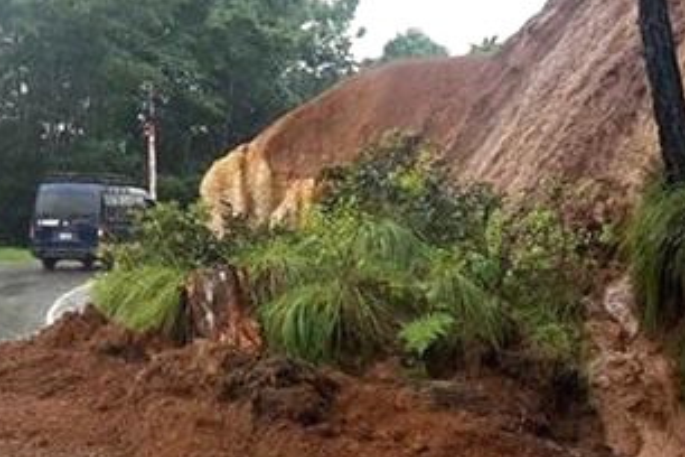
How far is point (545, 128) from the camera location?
56.5 ft

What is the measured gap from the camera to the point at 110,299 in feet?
45.1

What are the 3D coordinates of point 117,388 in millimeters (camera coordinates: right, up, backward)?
(-1777, -1266, -10803)

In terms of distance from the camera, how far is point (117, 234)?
30539 mm

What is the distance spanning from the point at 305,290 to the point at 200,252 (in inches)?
102

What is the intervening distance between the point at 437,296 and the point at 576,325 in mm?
1330

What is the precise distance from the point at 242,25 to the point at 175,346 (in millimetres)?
37941

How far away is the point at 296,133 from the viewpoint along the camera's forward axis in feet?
82.3

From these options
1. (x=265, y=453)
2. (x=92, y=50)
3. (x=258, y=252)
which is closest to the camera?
(x=265, y=453)

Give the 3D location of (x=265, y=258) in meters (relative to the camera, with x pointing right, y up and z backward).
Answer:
(-0.71, -0.28, -12.60)

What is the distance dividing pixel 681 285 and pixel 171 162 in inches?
1563

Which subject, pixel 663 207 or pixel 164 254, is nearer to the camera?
pixel 663 207

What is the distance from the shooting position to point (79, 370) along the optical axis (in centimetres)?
1160

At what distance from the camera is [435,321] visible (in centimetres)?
1106

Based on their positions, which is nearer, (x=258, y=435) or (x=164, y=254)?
(x=258, y=435)

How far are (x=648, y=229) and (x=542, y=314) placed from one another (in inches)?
46.2

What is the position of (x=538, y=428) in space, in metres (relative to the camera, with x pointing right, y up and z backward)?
(1.42, -1.47, -10.26)

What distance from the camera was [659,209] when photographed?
38.4 ft

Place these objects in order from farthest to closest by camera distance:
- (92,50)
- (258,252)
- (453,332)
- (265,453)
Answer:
(92,50) → (258,252) → (453,332) → (265,453)

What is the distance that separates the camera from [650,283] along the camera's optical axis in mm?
11543

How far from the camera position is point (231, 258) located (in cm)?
1363

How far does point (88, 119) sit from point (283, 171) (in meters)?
22.6

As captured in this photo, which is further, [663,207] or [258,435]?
[663,207]
